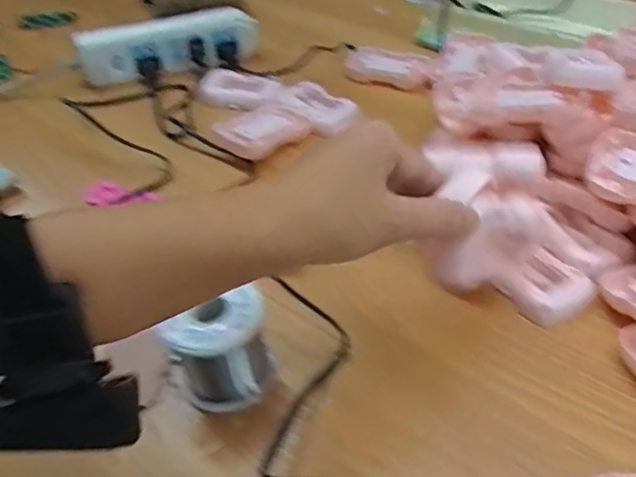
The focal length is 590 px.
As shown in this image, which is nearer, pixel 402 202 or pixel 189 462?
pixel 402 202

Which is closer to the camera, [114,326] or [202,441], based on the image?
[114,326]

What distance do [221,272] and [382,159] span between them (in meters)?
0.099

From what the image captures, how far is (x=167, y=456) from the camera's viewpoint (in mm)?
351

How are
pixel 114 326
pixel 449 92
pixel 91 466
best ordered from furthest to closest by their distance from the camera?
pixel 449 92 → pixel 91 466 → pixel 114 326

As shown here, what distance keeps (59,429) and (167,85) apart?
1.672 feet

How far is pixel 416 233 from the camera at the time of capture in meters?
0.278

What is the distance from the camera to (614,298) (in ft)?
1.269

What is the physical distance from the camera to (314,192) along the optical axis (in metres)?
0.261

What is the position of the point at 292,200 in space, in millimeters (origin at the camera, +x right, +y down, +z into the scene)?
(-11, -16, 259)

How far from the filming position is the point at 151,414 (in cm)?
37.4

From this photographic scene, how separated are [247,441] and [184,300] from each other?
0.443 feet

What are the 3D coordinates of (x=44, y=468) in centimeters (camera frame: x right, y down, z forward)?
(-15.7, 13.4, 34.5)

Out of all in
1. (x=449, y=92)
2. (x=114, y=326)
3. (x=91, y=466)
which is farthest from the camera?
(x=449, y=92)

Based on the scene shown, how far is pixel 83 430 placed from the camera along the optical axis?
26.0 centimetres

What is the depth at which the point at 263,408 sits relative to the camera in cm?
36.6

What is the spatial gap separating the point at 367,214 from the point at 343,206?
0.040 feet

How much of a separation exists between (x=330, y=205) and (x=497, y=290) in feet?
0.654

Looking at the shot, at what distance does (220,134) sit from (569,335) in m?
0.373

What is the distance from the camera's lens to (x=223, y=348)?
0.335 metres

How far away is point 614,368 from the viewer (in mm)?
361

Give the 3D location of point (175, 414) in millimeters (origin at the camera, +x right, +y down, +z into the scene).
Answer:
(-90, 112, 374)
